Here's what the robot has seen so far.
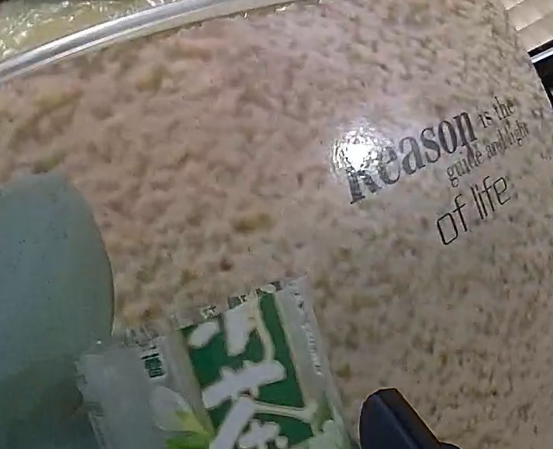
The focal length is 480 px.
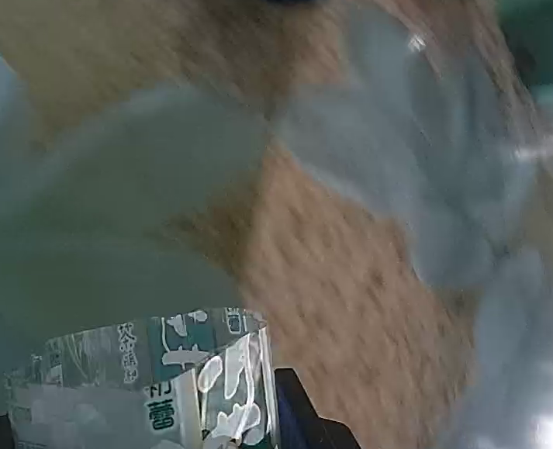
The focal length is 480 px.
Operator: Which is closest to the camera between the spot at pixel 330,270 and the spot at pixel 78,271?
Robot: spot at pixel 78,271
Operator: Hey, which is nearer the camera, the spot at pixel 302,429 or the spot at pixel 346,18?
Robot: spot at pixel 302,429
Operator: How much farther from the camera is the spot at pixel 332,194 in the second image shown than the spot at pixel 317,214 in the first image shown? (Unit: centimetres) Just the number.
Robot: 3.6
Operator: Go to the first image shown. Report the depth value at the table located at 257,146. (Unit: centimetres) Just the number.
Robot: 16.1
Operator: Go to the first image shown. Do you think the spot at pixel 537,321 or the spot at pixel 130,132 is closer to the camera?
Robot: spot at pixel 130,132
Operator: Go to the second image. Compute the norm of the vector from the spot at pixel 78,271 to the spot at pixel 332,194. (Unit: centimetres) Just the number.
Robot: 10.9
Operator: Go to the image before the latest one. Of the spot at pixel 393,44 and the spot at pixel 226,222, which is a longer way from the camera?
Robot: spot at pixel 393,44
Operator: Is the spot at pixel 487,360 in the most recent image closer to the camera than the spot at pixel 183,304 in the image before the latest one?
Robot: no
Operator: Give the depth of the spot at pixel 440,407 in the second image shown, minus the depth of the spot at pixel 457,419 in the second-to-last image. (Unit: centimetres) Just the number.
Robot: 4.7
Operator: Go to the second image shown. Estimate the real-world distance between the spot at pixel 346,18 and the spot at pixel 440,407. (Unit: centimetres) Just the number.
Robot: 20.4
